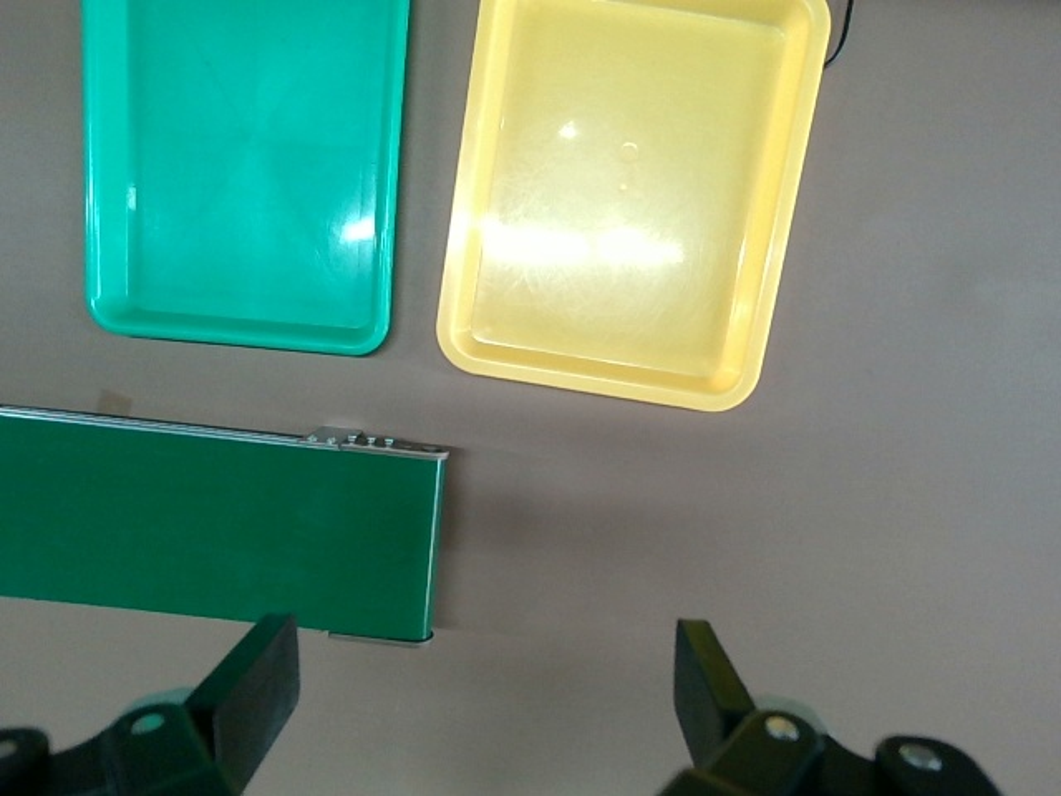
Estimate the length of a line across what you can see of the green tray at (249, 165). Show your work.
True size ~ 25.3 cm
Opposite edges: (85, 178), (397, 178)
Size in pixels = 397 - 85 = 312 px
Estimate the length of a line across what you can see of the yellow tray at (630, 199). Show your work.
True size ~ 26.3 cm
Opposite edges: (459, 164), (792, 210)
Size in pixels = sqrt((792 - 459)**2 + (210 - 164)**2) = 336 px
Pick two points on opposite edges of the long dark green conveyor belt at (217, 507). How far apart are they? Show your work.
True size ~ 15.5 cm
Opposite edges: (207, 617), (225, 427)
Size in pixels = sqrt((225 - 207)**2 + (617 - 427)**2) = 191 px
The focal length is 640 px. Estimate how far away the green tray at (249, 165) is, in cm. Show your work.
Distance = focal length * true size / size in pixels = 640 * 25.3 / 312 = 51.9 cm
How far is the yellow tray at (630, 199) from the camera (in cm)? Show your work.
Distance = focal length * true size / size in pixels = 640 * 26.3 / 336 = 50.1 cm
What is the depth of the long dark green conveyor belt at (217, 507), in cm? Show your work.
Distance = focal length * true size / size in pixels = 640 * 15.5 / 191 = 51.9 cm
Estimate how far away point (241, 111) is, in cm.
52.4
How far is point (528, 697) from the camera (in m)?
0.593
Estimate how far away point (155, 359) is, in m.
0.555
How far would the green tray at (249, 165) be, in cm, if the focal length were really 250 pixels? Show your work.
Distance = focal length * true size / size in pixels = 250 * 25.3 / 312 = 20.3 cm
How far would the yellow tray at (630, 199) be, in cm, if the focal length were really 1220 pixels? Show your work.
Distance = focal length * true size / size in pixels = 1220 * 26.3 / 336 = 95.5 cm
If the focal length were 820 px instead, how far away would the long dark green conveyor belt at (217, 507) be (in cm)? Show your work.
Distance = focal length * true size / size in pixels = 820 * 15.5 / 191 = 66.5 cm
